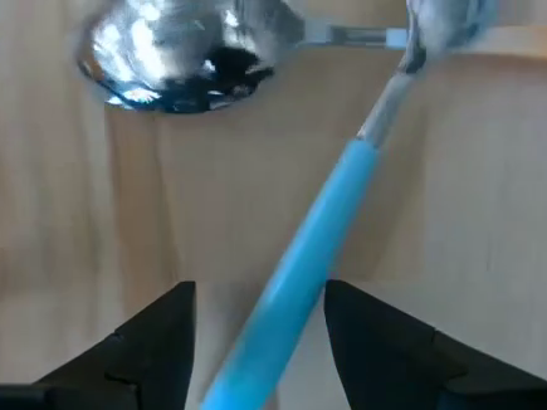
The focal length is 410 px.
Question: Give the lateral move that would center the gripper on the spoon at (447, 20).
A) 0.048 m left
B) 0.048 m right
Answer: B) 0.048 m right

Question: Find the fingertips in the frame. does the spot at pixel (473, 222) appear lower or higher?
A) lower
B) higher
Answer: B) higher

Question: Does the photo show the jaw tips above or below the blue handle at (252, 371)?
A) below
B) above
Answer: B) above

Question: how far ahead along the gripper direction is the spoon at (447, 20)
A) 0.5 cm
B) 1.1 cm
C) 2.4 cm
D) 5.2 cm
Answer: C) 2.4 cm

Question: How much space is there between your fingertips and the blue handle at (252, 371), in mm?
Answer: 21 mm

